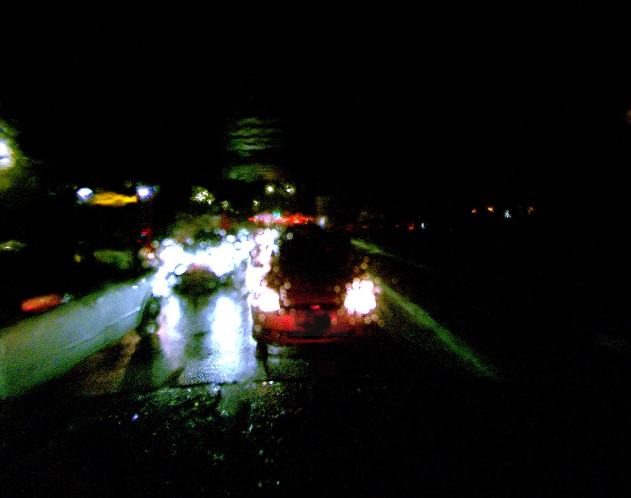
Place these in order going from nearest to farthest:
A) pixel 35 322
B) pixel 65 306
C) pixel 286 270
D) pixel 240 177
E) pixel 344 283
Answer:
pixel 35 322, pixel 65 306, pixel 344 283, pixel 286 270, pixel 240 177

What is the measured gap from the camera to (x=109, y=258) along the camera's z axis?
391 centimetres

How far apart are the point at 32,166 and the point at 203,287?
10985 mm

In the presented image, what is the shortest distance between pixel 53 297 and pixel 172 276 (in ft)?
17.8

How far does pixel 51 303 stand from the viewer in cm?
284

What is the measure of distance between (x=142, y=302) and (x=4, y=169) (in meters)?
12.6

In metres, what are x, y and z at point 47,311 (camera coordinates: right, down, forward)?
(-2.36, 0.54, 2.65)

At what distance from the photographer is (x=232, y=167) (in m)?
17.2

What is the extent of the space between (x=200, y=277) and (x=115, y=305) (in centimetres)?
469

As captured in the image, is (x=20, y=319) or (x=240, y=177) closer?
(x=20, y=319)

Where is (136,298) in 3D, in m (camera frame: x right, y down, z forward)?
(-2.42, 0.66, 4.06)

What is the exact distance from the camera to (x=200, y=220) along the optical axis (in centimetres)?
812

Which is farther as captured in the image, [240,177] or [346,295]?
[240,177]

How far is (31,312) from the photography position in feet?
9.28

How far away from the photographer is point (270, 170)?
1803cm

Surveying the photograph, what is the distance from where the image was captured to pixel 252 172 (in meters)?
18.5

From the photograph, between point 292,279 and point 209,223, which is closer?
point 292,279

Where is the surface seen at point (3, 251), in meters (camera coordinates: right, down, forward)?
(-12.02, 0.09, 11.45)

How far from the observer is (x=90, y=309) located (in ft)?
10.6

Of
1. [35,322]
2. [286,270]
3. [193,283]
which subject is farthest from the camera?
[193,283]

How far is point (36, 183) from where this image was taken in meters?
12.7

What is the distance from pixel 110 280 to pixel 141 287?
412 millimetres

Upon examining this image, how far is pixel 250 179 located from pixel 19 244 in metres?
12.9
